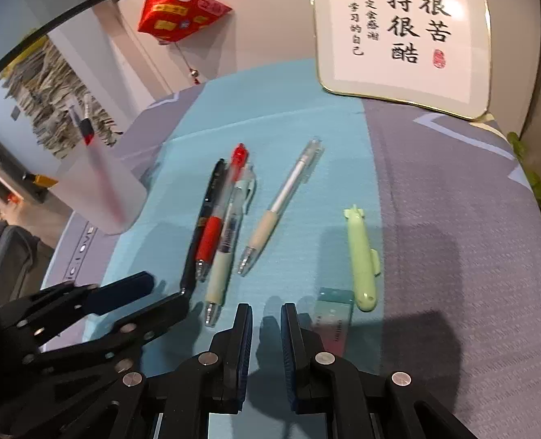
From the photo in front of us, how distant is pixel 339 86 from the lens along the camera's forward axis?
247 mm

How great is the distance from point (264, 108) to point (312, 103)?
5.8 cm

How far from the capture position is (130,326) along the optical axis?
0.109 metres

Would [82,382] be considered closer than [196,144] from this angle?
Yes

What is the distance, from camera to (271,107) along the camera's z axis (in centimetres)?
27.8

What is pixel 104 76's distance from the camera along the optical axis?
0.554m

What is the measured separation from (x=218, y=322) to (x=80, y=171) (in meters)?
0.180

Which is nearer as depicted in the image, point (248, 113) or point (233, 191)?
point (233, 191)

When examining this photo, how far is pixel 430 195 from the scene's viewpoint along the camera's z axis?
6.10 inches

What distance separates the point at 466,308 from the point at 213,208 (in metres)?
0.197

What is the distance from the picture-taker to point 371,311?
0.127 m

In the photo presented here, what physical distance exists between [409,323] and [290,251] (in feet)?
0.292

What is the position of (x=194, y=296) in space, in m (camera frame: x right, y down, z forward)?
(-0.055, 0.055, 0.168)

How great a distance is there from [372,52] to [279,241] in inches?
8.73

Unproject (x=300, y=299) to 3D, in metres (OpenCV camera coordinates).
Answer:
(0.018, 0.048, 0.145)

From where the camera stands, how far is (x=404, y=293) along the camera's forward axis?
0.126 meters

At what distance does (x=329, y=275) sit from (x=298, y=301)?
0.025 m

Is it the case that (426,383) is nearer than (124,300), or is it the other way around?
(426,383)

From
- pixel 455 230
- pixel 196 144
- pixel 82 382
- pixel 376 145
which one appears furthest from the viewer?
pixel 196 144

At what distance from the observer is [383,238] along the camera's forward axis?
0.491 ft

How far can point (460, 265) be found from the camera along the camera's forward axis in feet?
0.400

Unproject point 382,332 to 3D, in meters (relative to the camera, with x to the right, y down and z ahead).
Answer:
(0.063, 0.061, 0.118)

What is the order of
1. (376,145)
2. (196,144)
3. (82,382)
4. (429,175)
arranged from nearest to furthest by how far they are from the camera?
1. (82,382)
2. (429,175)
3. (376,145)
4. (196,144)
